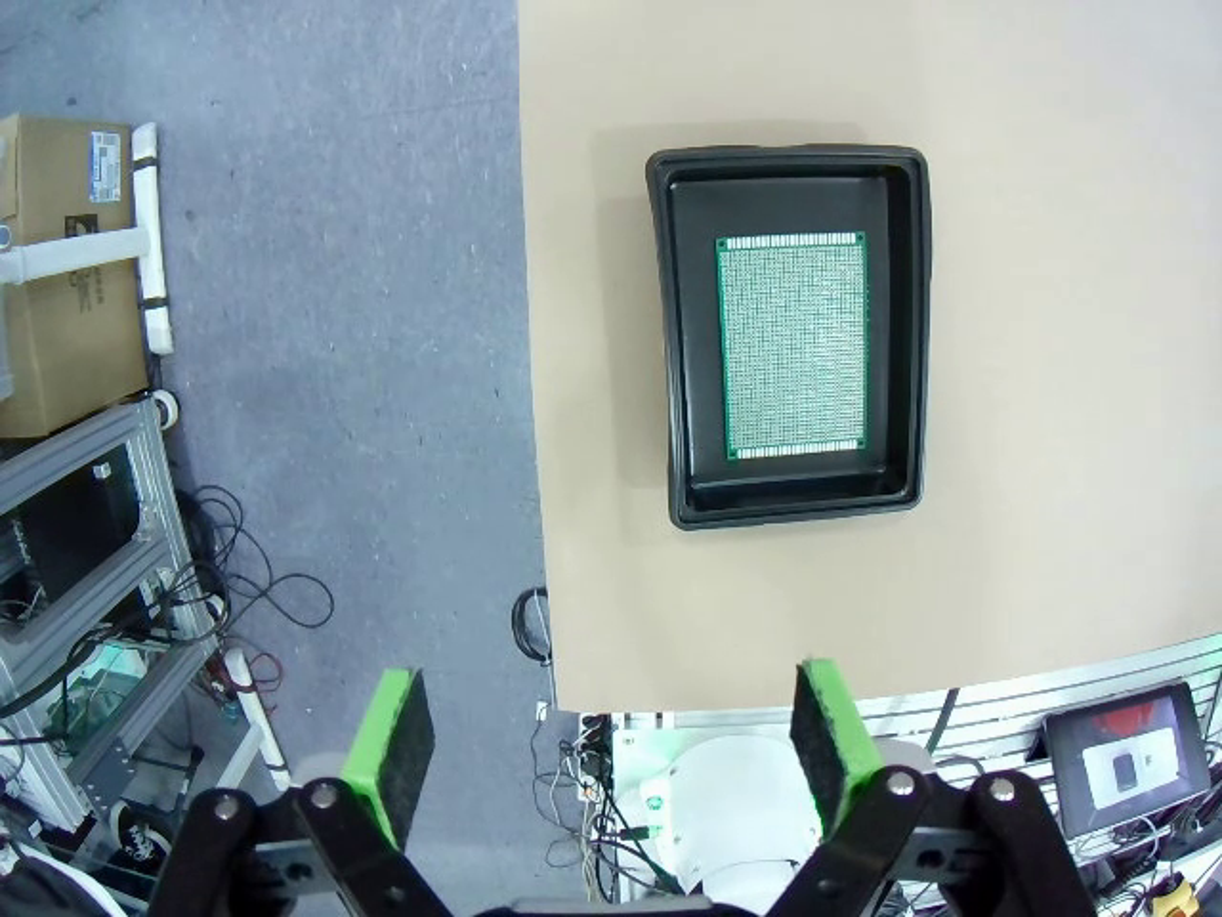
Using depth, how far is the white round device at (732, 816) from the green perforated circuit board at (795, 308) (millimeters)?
427
